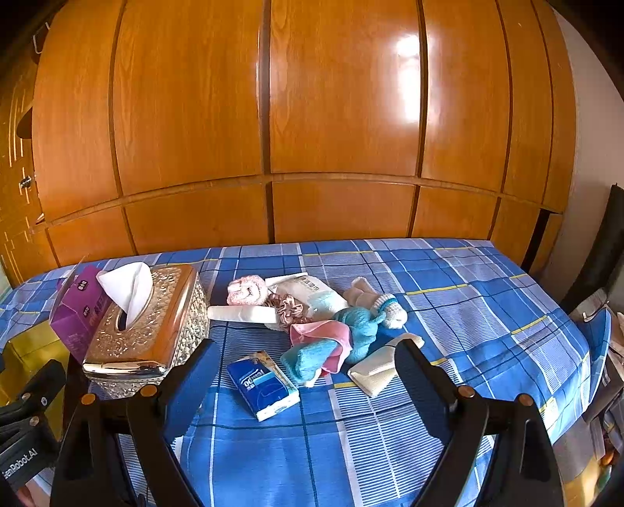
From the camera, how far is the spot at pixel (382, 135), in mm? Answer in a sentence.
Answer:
Measured from the camera, the spot at pixel (382, 135) is 478 mm away.
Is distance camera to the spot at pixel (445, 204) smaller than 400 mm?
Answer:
no
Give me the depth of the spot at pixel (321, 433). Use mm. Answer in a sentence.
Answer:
Seen from the camera, the spot at pixel (321, 433) lies at a depth of 205 mm.
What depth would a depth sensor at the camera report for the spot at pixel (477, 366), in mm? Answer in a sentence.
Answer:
The spot at pixel (477, 366) appears at a camera distance of 259 mm.
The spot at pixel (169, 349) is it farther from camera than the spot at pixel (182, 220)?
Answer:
no
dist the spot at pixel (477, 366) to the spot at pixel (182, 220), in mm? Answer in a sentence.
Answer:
The direct distance between the spot at pixel (477, 366) and the spot at pixel (182, 220) works out to 656 mm.
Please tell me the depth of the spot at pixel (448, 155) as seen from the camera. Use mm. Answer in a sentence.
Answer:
The depth of the spot at pixel (448, 155) is 515 mm.
